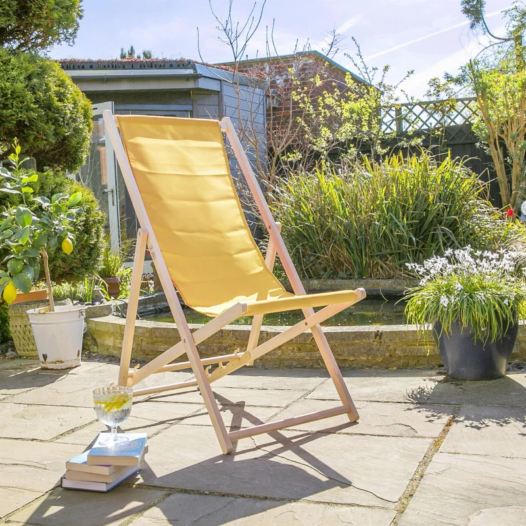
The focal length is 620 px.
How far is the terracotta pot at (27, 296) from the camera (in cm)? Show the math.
Opposite edges: (12, 302), (47, 297)
Actual size: about 26.7 cm
Size in the image = sqrt((47 - 12)^2 + (302 - 297)^2) = 35 px
Distance from the camera = focal length * actual size / size in the image = 620 * 26.7 / 35 = 473.0 cm
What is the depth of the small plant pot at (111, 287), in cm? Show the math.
Opposite edges: (111, 277), (111, 298)
Actual size: about 20.1 cm
Size in the image = 298 - 277 = 21 px
Distance from the camera = focal length * actual size / size in the image = 620 * 20.1 / 21 = 593.4 cm
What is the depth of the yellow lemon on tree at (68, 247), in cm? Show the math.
Opposite edges: (67, 237), (67, 254)
Actual size: about 10.2 cm
Size in the image = 254 - 237 = 17 px
Distance from the camera = focal length * actual size / size in the image = 620 * 10.2 / 17 = 372.0 cm
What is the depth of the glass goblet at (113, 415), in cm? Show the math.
Opposite edges: (114, 384), (110, 449)
Actual size: about 21.6 cm
Size in the image = sqrt((114 - 110)^2 + (449 - 384)^2) = 65 px
Distance from the camera = focal length * actual size / size in the image = 620 * 21.6 / 65 = 206.0 cm
